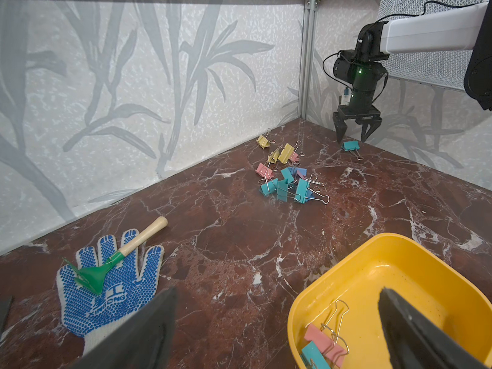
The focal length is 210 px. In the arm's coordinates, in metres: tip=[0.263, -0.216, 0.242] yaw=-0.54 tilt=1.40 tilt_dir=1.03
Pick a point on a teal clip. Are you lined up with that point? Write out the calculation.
Teal clip: pixel (315, 355)
Going straight down, the gripper lands: below the image
Offset right in the image ≈ 0.050 m
Offset up in the image ≈ 0.038 m
Image right, in the arm's axes = (cos(yaw), sin(yaw)) = (cos(-0.54), sin(-0.54)) = (0.858, -0.514)
Image up, in the arm's axes = (-sin(yaw), cos(yaw)) = (0.514, 0.858)
Move = offset right × image right + offset up × image up = 0.050 × (0.858, -0.514) + 0.038 × (0.514, 0.858) = (0.062, 0.007) m
Goal = tip + move = (0.263, -0.216) + (0.062, 0.007) = (0.325, -0.209) m
Length of the move = √(0.062² + 0.007²) = 0.062 m
Lined up (within 0.02 m)? 0.062 ≥ 0.02, so no
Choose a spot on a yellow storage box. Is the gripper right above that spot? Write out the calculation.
Yellow storage box: pixel (413, 287)
Going straight down, the gripper lands: below the image
Offset right in the image ≈ 0.225 m
Offset up in the image ≈ 0.127 m
Image right, in the arm's axes = (cos(yaw), sin(yaw)) = (cos(-0.54), sin(-0.54)) = (0.858, -0.514)
Image up, in the arm's axes = (-sin(yaw), cos(yaw)) = (0.514, 0.858)
Move = offset right × image right + offset up × image up = 0.225 × (0.858, -0.514) + 0.127 × (0.514, 0.858) = (0.258, -0.007) m
Goal = tip + move = (0.263, -0.216) + (0.258, -0.007) = (0.521, -0.223) m
Length of the move = √(0.258² + (-0.007)²) = 0.258 m
Lined up (within 0.02 m)? 0.258 ≥ 0.02, so no
